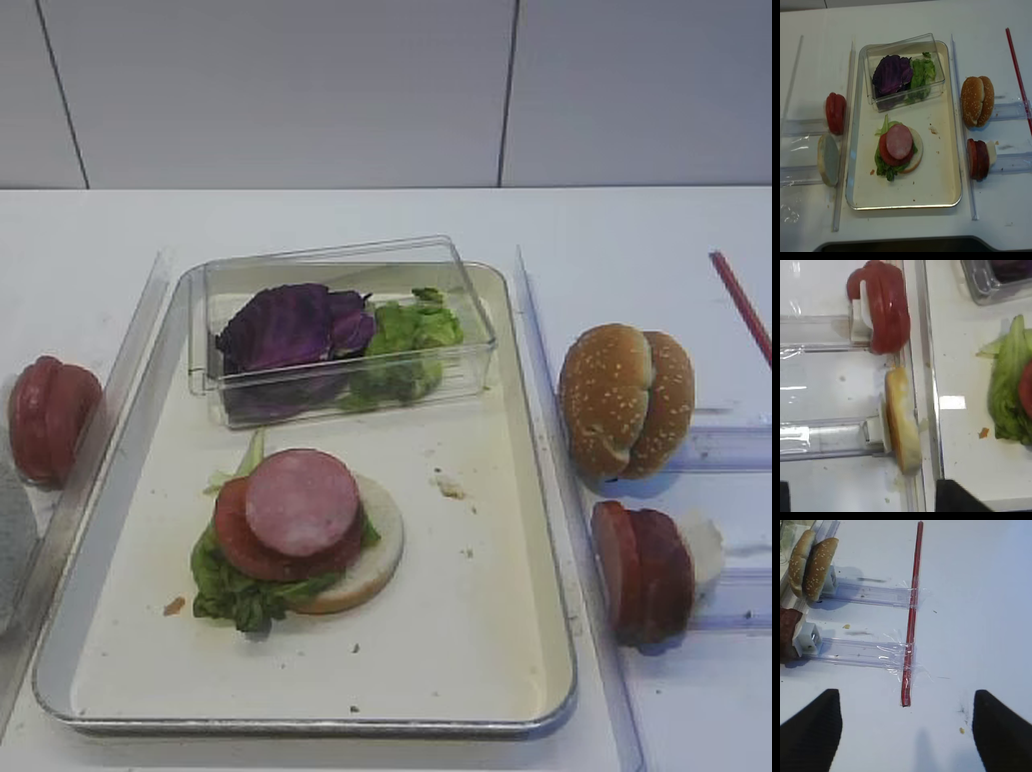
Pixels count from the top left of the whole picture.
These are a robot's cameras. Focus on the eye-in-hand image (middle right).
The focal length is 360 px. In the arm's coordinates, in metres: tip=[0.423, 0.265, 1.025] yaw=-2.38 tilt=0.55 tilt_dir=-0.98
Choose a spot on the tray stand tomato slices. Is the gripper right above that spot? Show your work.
Tray stand tomato slices: at (881, 304)
Going straight down, the gripper lands at: (835, 492)
Error right in the image ≈ 0.036 m
Error up in the image ≈ 0.152 m
Image right, in the arm's axes = (cos(yaw), sin(yaw)) = (cos(-2.38), sin(-2.38)) = (-0.724, -0.690)
Image up, in the arm's axes = (-sin(yaw), cos(yaw)) = (0.690, -0.724)
Move = error right · image right + error up · image up = 0.036 · (-0.724, -0.690) + 0.152 · (0.690, -0.724) = (0.079, -0.135) m
New position = tip + move = (0.423, 0.265) + (0.079, -0.135) = (0.502, 0.130) m
Length of the move = √(0.079² + (-0.135)²) = 0.156 m
Lined up (within 0.02 m)? 0.156 ≥ 0.02, so no
